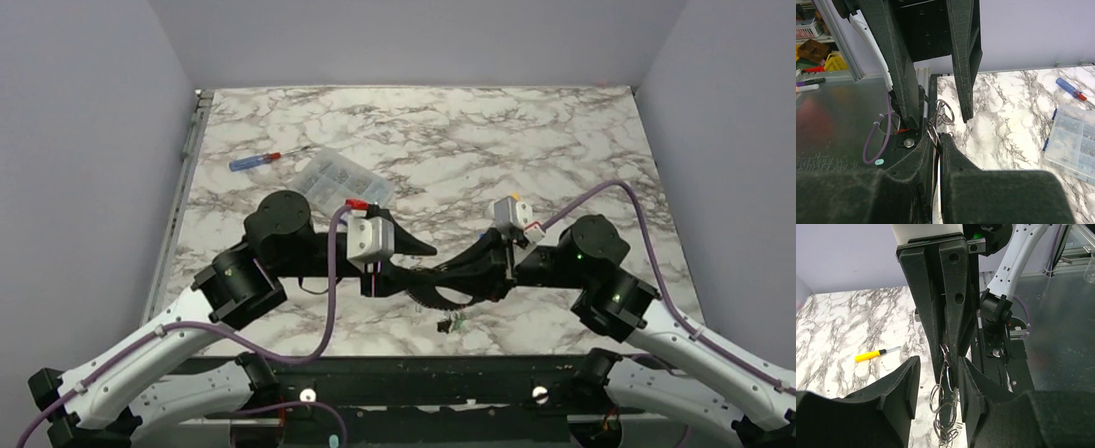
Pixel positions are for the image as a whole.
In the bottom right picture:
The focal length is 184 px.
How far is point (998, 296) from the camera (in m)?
0.457
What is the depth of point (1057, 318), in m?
0.584
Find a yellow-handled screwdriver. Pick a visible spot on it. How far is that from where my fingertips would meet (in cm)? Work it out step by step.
Where the fingertips would meet: pixel (938, 361), depth ≈ 14.9 cm
Yellow-handled screwdriver: pixel (870, 356), depth ≈ 56.7 cm
Ahead = object depth - fingertip depth = 56.7 - 14.9 = 41.8 cm
Right of the fingertips ≈ -22.9 cm
Down from the fingertips ≈ 3.7 cm
Distance = √(ahead² + right² + down²) = √(41.8² + (-22.9)² + 3.7²) = 47.8 cm
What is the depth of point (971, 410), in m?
0.088
